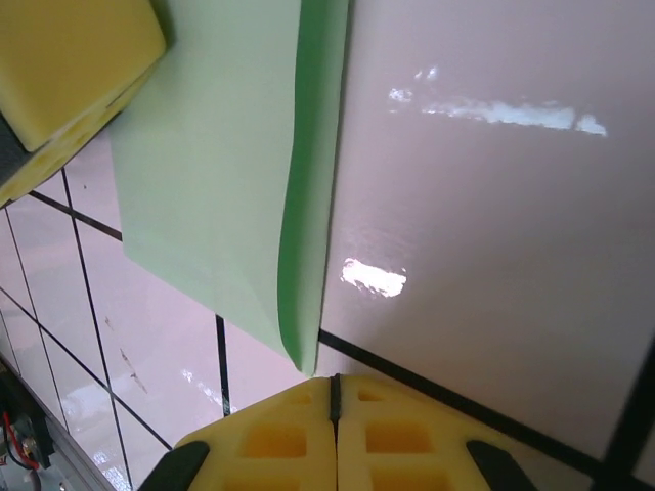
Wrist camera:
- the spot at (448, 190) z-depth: 68mm
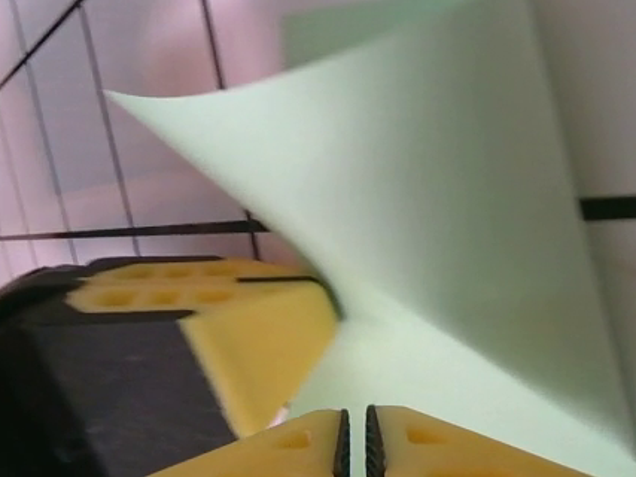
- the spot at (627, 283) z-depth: 94mm
